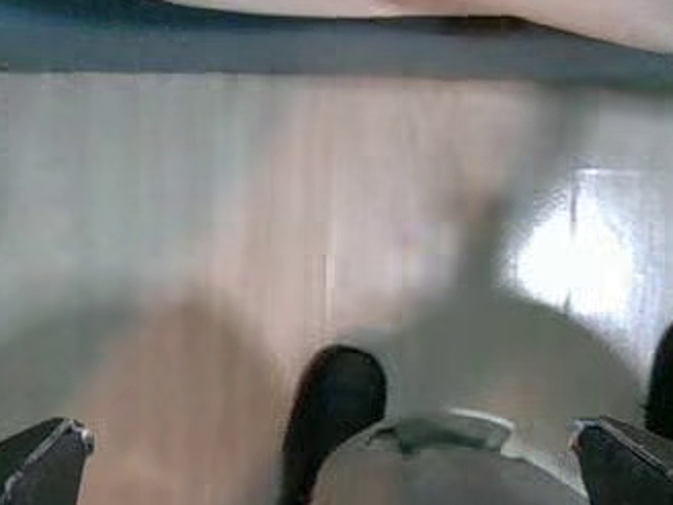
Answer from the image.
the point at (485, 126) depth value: 663 millimeters.
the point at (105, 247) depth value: 636 millimeters.
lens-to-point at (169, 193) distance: 640 millimeters.
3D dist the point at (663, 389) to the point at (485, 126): 242 millimeters.
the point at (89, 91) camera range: 633 millimeters.
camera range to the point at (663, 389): 647 millimeters.
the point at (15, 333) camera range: 630 millimeters.
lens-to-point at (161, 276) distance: 639 millimeters.
